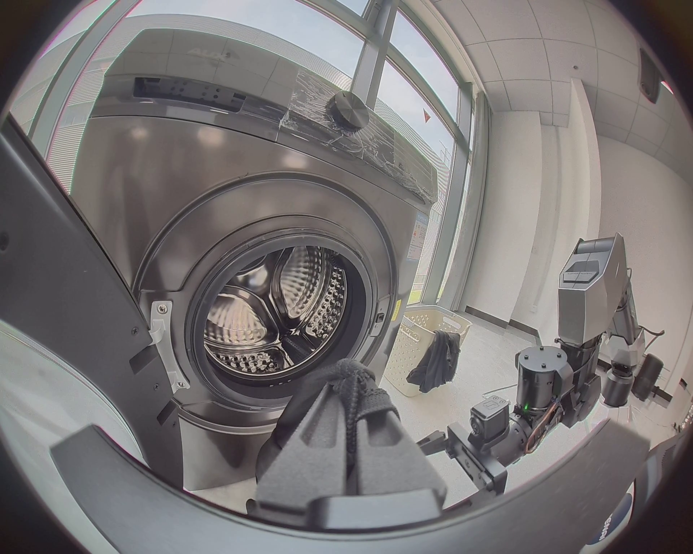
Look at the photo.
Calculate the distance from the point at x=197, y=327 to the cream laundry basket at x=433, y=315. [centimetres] As the crow flies, the point at x=197, y=327 to the cream laundry basket at x=433, y=315 is 106.4 centimetres.
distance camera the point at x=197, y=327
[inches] The estimated depth of the point at x=197, y=327 from the camera is 7.1 inches.
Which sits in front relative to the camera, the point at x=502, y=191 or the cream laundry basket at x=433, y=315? In the depth comparison of the point at x=502, y=191 and the cream laundry basket at x=433, y=315, the closer one is the cream laundry basket at x=433, y=315.
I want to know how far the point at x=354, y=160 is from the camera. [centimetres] In camera coordinates, the point at x=354, y=160 has a depth of 23.6 centimetres.
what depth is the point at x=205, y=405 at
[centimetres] The point at x=205, y=405 has a depth from the camera of 20.5 centimetres.
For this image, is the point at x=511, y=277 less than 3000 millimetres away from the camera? Yep.
